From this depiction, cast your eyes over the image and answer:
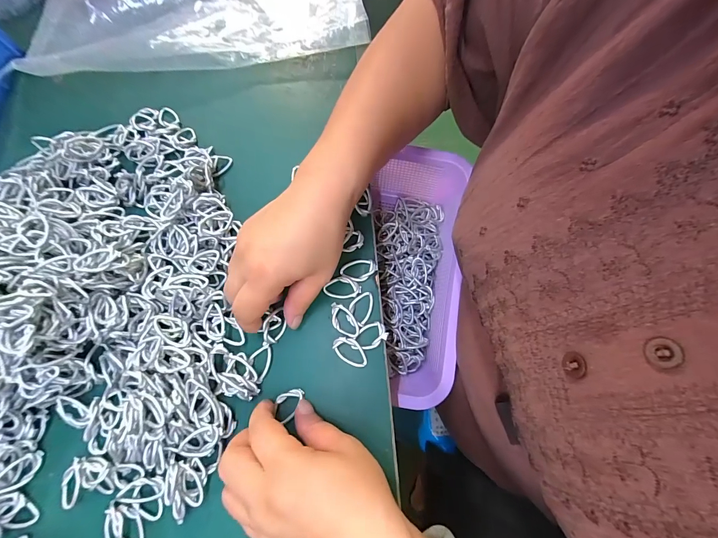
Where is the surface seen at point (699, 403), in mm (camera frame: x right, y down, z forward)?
(133, 53, 124)

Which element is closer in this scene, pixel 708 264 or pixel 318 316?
pixel 708 264

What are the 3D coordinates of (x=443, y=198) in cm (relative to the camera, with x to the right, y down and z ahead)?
(10.3, -8.5, 38.2)

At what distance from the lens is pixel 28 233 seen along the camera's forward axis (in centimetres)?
25.6

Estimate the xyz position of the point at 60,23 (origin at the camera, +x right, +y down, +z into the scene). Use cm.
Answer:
(-35.2, -29.0, 37.2)

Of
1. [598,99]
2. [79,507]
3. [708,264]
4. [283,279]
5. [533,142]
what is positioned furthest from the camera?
[79,507]

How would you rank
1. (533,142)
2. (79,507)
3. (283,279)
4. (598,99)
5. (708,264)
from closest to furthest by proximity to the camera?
1. (708,264)
2. (598,99)
3. (533,142)
4. (283,279)
5. (79,507)

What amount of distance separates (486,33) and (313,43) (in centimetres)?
21.0

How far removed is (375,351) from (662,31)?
0.242 metres

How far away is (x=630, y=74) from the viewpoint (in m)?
0.146

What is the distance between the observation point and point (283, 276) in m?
0.217

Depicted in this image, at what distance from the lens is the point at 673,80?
0.136 m

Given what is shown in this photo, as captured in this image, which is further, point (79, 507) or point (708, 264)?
point (79, 507)

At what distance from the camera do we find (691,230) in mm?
131

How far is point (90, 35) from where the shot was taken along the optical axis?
14.24 inches

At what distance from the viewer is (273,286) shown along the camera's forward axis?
21.7 centimetres

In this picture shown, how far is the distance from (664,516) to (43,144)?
52.5 centimetres

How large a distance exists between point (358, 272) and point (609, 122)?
0.194m

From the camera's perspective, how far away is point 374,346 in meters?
0.262

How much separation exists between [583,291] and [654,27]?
0.119 m

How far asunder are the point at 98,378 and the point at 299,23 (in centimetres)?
40.9

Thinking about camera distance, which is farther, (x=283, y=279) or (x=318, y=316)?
(x=318, y=316)

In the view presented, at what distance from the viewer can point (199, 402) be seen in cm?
24.7
